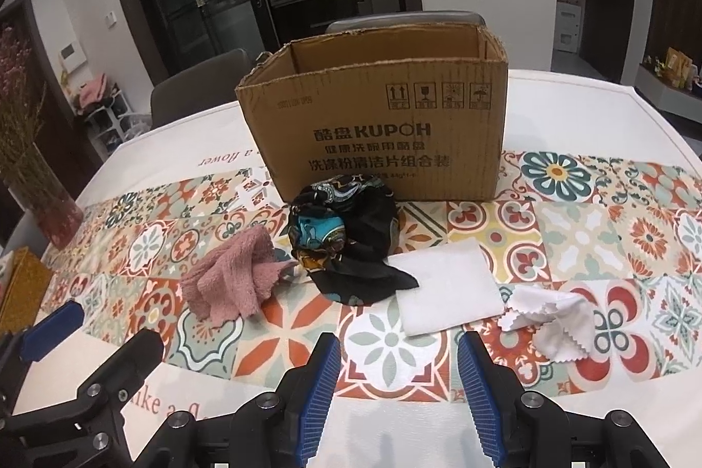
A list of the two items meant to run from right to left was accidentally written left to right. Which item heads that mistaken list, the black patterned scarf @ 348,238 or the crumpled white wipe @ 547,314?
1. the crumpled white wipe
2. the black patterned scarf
2. the black patterned scarf
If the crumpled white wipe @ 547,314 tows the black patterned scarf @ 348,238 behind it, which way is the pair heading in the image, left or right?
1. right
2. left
1. right
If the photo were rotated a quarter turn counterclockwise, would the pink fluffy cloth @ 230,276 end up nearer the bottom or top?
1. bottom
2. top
1. bottom
